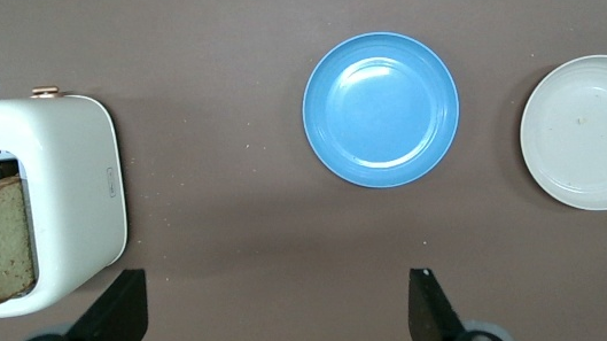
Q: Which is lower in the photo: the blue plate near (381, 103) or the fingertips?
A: the fingertips
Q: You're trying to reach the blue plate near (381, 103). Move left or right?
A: right
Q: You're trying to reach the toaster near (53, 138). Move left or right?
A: left
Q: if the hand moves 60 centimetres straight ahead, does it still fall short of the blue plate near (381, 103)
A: no
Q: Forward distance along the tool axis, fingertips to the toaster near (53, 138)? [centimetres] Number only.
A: 29.6
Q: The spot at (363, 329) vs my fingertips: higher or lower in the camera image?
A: lower
